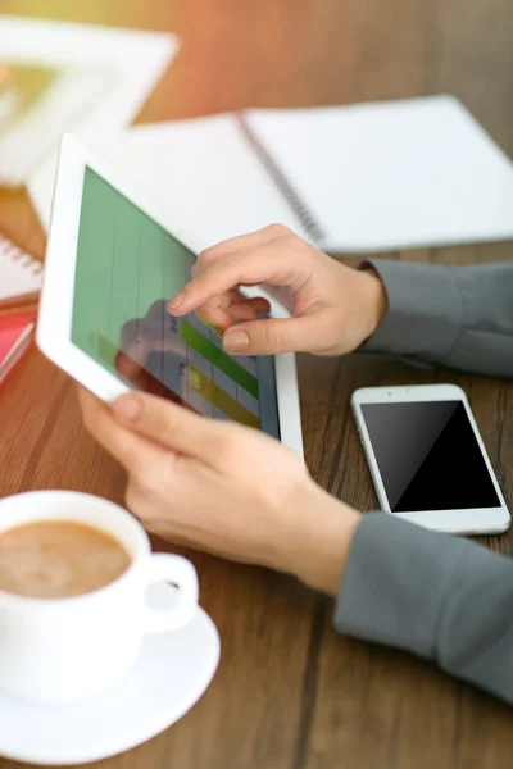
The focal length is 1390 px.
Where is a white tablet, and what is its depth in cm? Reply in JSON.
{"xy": [131, 308], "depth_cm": 76.7}
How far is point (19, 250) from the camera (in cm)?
97.1
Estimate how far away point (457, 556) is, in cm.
68.8
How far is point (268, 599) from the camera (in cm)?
71.7
